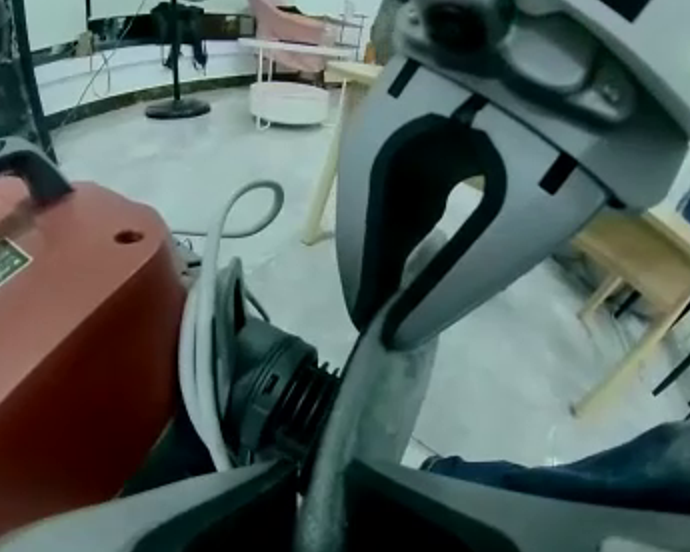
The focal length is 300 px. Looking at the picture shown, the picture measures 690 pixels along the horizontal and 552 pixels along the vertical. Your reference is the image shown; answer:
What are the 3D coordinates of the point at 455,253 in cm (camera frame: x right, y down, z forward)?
(4.1, -0.9, 11.1)

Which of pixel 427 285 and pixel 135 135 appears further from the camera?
pixel 135 135

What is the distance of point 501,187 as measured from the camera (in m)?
0.098

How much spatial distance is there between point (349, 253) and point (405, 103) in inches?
2.64

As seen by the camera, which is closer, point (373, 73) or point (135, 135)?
point (373, 73)

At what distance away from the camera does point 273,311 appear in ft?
2.192

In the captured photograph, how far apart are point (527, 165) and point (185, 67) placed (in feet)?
8.824

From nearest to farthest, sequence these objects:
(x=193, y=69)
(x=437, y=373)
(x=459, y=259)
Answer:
(x=459, y=259)
(x=437, y=373)
(x=193, y=69)

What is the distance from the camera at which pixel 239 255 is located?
0.779m

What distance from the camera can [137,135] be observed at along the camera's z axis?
1.309 m

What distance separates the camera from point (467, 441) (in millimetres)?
530

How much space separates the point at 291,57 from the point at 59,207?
2.579 m

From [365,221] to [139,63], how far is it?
250.0cm

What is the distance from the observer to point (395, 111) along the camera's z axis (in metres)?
0.115

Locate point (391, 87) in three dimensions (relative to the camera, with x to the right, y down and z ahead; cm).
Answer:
(1.9, -7.7, 11.5)

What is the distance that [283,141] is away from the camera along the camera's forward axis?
4.795ft

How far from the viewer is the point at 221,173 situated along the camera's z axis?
3.637 feet

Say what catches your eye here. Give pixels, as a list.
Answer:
- thin grey dust bag (365, 389)
